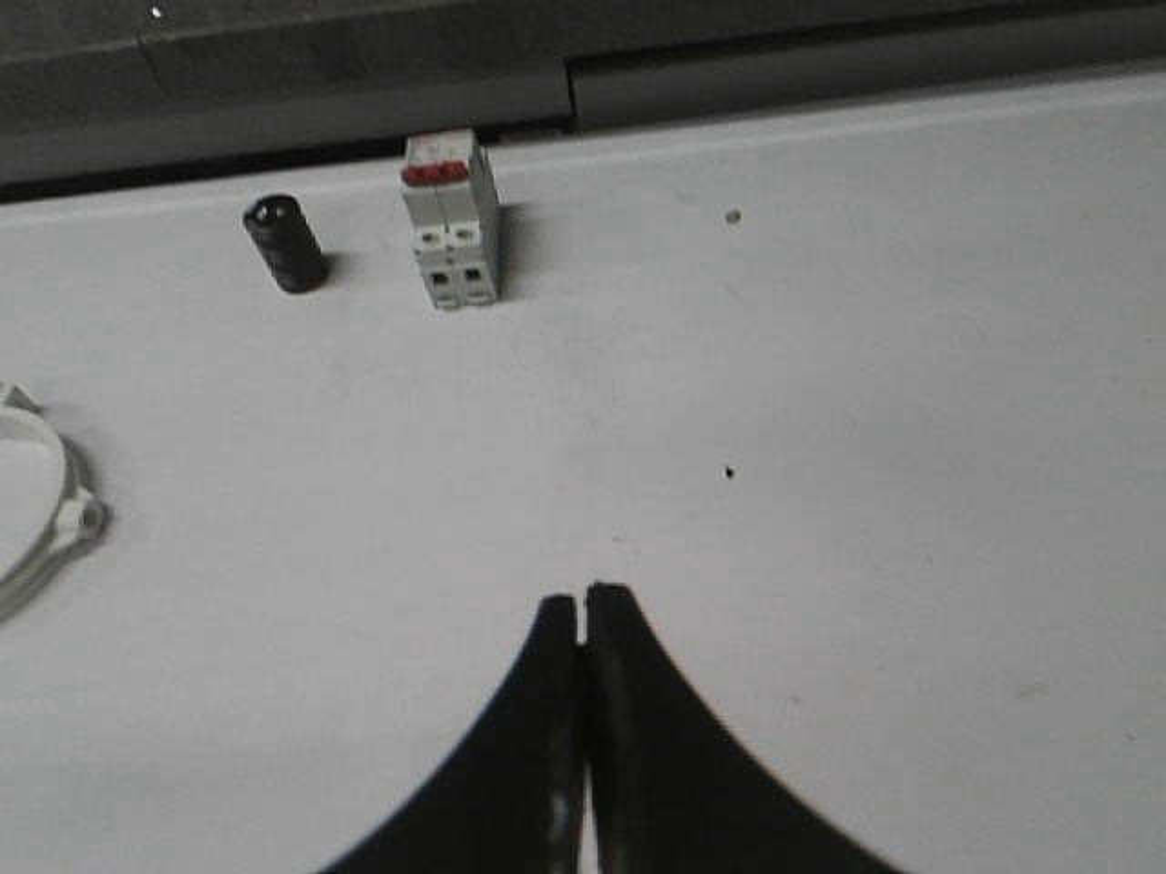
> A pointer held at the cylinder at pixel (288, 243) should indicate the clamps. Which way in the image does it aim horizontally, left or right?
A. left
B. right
A.
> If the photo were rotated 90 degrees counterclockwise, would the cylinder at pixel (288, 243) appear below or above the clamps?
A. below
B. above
B.
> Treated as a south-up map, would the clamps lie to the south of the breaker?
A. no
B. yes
A.
